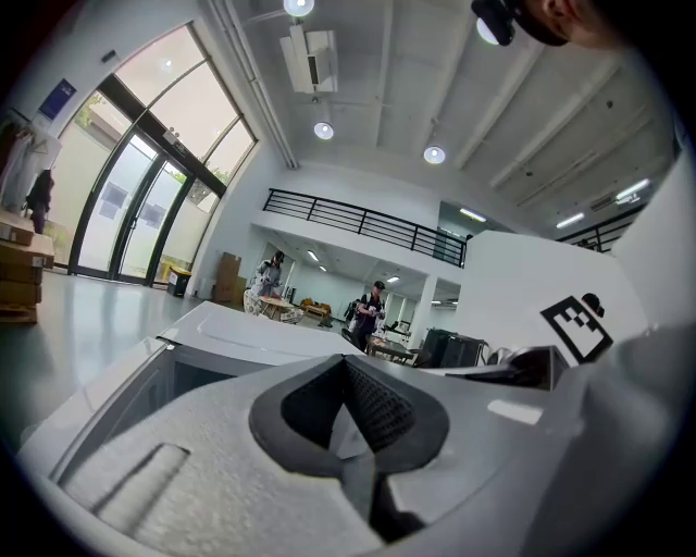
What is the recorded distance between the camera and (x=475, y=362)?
2102 mm

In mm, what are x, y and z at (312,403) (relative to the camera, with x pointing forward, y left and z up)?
(72, 17, -65)

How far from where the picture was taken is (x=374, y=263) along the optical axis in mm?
4241

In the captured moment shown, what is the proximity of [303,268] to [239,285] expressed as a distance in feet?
7.222

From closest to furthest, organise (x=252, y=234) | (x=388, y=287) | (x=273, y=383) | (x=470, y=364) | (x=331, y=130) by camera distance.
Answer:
(x=273, y=383)
(x=470, y=364)
(x=331, y=130)
(x=252, y=234)
(x=388, y=287)

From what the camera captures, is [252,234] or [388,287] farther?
[388,287]

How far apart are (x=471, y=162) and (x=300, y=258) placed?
19.966 ft

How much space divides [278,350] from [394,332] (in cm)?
480.0

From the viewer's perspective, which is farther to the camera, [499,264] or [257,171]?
[257,171]

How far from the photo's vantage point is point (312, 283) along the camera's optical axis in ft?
17.863

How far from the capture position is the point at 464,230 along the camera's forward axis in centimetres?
423.5

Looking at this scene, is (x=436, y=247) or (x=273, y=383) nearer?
(x=273, y=383)

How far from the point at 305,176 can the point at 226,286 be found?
3.666 metres

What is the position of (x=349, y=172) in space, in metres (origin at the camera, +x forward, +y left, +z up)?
(4.176, -0.103, 2.963)

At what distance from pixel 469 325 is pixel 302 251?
496.4 cm

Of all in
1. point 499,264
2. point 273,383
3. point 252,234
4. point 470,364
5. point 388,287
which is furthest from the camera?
point 388,287

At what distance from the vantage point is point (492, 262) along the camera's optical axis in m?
2.827

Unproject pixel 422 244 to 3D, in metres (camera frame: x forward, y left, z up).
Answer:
(3.919, -1.946, 0.844)

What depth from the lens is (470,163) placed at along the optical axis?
11.238 ft

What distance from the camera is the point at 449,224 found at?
426.9cm

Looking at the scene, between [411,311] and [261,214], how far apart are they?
5382 mm

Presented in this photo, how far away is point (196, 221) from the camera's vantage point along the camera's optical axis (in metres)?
2.657

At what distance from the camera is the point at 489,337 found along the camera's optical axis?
2308 mm
